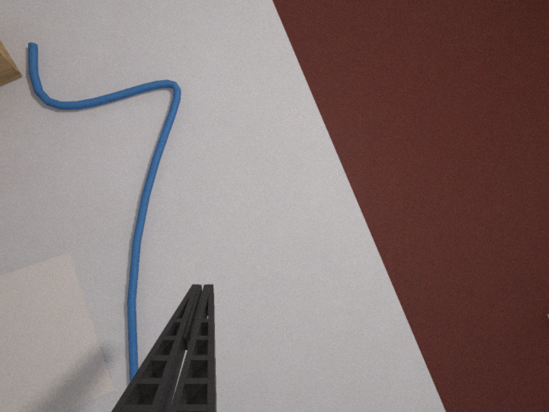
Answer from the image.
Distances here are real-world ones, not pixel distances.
Operator: Compute the norm of the vector from the spot at pixel (x=335, y=33) to the spot at pixel (x=430, y=288).
Robot: About 86.2 centimetres
Operator: Estimate how far from the lens the spot at pixel (x=11, y=356) is.
Robot: About 22.1 centimetres
Operator: Give me the range from the camera to the spot at pixel (x=339, y=359).
Robot: About 26.4 centimetres
Operator: So is the spot at pixel (x=335, y=33) further from the camera than 200 centimetres, would you say? Return a boolean.
Robot: False
Operator: I'd like the distance from the camera to the spot at pixel (x=430, y=288).
Robot: About 115.9 centimetres
Operator: Estimate, in the real 3D scene, the distance from the spot at pixel (x=126, y=210) to the spot at pixel (x=11, y=356).
Robot: About 10.7 centimetres
Operator: I'd like to know the distance between the spot at pixel (x=234, y=1) and the spot at pixel (x=339, y=359).
Robot: About 27.4 centimetres
